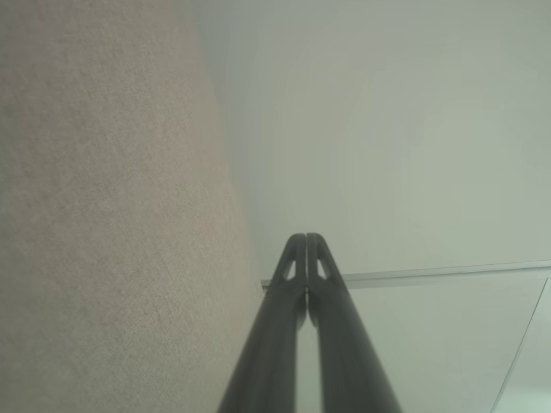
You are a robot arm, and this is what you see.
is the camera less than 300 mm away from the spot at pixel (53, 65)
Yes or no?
yes
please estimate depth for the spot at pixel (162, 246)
247 mm
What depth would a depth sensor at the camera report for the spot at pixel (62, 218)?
166 mm
